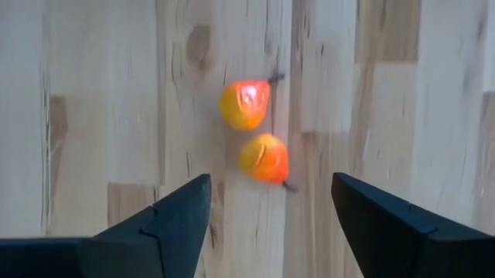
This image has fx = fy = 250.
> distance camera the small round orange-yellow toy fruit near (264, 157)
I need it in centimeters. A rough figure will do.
15
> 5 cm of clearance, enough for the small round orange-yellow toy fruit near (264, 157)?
Yes.
